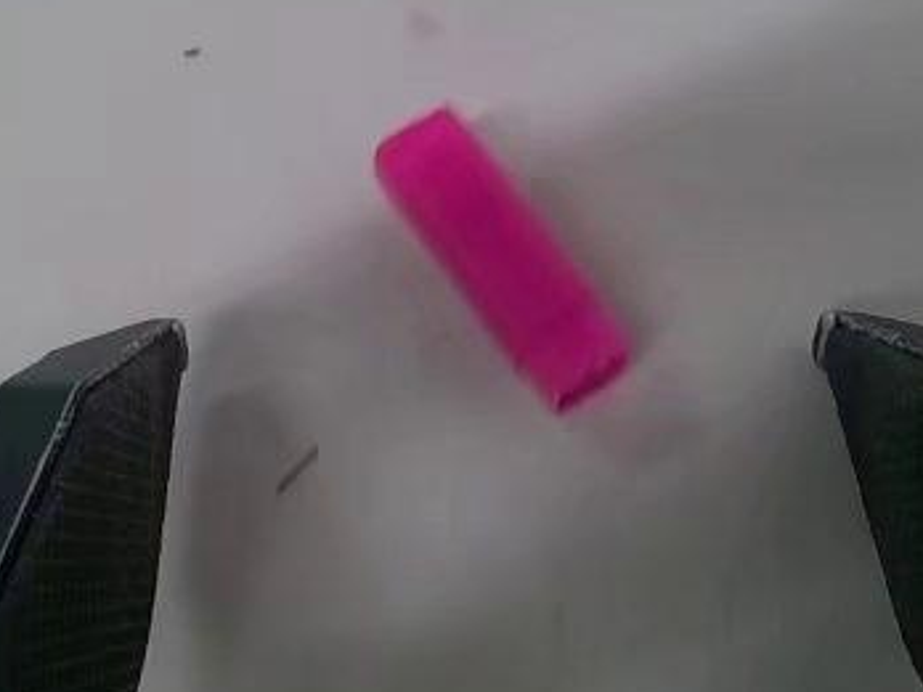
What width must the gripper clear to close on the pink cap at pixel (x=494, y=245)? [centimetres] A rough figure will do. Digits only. 1
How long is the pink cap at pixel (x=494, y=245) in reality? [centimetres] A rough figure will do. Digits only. 3
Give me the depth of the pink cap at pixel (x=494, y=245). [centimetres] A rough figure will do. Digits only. 10
